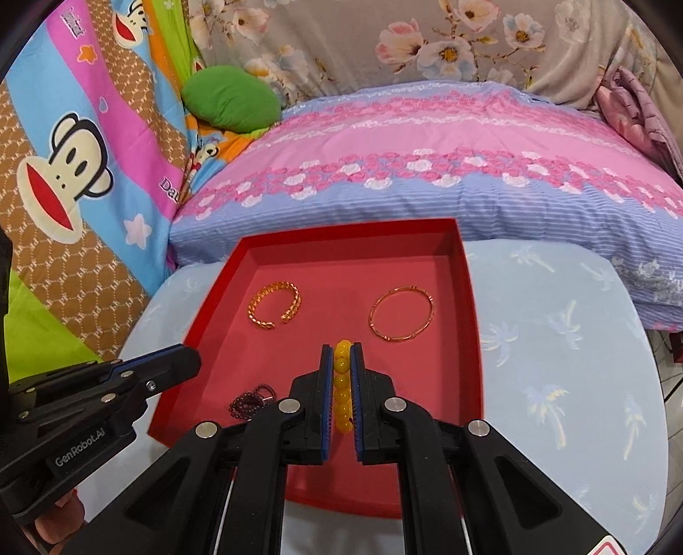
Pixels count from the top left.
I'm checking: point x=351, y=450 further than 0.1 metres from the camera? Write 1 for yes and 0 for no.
1

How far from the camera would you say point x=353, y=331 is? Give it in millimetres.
236 millimetres

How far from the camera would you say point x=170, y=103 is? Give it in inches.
19.2 inches

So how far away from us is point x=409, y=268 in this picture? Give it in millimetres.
271 millimetres

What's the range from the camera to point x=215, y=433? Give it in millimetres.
62 millimetres

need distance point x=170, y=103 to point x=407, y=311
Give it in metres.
0.755 metres

